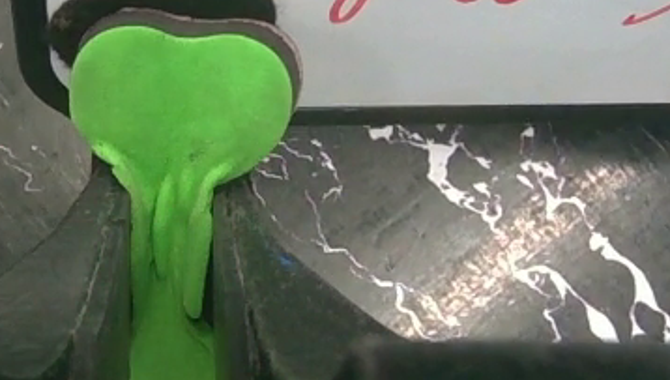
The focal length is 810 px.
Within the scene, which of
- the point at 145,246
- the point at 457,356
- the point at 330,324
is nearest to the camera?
the point at 457,356

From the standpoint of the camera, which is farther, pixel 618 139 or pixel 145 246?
pixel 618 139

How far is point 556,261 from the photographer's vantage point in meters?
0.282

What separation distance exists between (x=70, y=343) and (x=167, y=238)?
54 mm

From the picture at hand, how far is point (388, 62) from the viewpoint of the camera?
0.499 ft

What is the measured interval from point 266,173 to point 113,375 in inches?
7.30

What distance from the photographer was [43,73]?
135 mm

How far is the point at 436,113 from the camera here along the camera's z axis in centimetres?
16.9

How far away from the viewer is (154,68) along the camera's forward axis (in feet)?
0.387

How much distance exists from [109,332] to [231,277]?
0.017 m

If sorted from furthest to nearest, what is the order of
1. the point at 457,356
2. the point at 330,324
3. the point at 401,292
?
the point at 401,292 → the point at 330,324 → the point at 457,356

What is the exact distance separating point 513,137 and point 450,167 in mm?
24

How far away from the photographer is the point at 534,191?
0.282 m

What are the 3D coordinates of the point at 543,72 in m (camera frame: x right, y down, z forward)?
(0.039, -0.023, 0.164)

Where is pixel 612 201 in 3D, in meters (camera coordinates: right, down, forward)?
(0.088, 0.003, 0.286)

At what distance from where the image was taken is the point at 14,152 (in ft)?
0.851

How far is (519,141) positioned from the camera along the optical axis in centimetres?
28.3

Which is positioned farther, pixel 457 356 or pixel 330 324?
pixel 330 324

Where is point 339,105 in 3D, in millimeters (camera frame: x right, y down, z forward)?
(1, -17, 160)

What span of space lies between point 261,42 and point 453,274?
0.565 ft

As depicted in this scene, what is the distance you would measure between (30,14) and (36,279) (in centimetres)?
5.3

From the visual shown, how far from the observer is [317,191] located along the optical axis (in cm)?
27.3

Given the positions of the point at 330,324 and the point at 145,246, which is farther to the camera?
the point at 145,246
